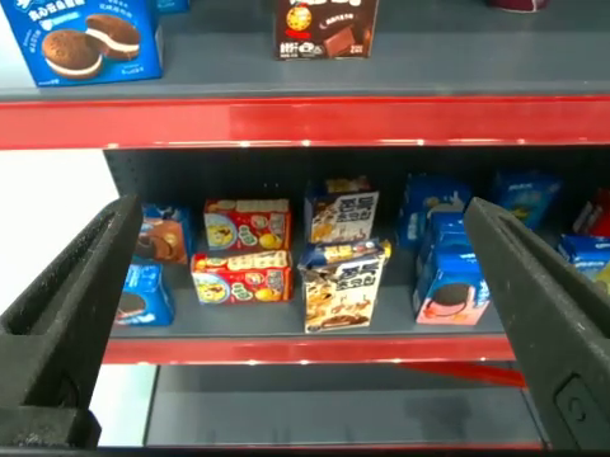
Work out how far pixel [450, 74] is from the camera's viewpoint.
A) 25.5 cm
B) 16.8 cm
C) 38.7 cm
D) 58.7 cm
C
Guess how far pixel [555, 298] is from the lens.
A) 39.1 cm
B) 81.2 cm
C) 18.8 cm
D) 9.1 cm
D
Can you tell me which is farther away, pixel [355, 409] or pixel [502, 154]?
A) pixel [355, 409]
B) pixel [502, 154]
A
